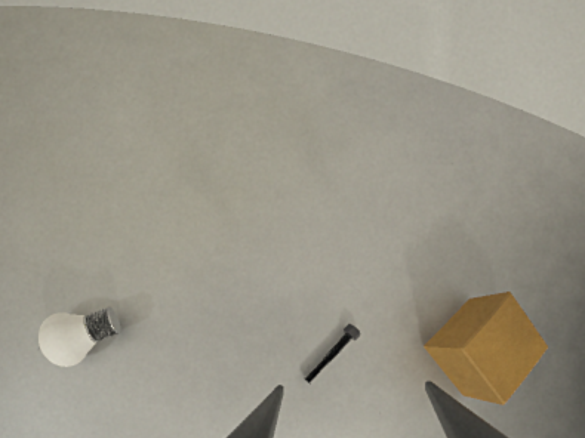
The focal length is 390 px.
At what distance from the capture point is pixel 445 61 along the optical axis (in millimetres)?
1506

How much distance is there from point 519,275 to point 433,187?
0.10 m

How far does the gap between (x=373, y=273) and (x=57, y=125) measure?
0.25m

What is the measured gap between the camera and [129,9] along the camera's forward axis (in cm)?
136.5

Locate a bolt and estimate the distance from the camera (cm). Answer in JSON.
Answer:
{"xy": [348, 335], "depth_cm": 23.0}

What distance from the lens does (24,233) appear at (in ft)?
0.74

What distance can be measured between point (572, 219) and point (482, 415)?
19.3 cm

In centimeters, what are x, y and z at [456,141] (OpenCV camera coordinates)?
(13.3, -6.3, 28.9)

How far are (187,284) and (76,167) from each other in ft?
0.38

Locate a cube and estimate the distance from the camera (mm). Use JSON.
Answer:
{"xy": [487, 348], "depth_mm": 195}

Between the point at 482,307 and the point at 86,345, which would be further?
the point at 482,307

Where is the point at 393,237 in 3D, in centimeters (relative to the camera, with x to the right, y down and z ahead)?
(6.9, 1.3, 25.9)

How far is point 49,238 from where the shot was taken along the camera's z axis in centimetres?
22.6

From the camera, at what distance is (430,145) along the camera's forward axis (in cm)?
28.4

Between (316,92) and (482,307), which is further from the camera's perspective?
(316,92)

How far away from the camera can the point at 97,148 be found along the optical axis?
0.811 feet

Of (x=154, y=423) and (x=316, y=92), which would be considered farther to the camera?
(x=316, y=92)

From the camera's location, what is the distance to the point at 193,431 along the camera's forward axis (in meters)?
0.21

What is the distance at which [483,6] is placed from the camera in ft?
5.51

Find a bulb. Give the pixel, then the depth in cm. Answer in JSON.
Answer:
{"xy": [74, 335], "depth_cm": 18.9}
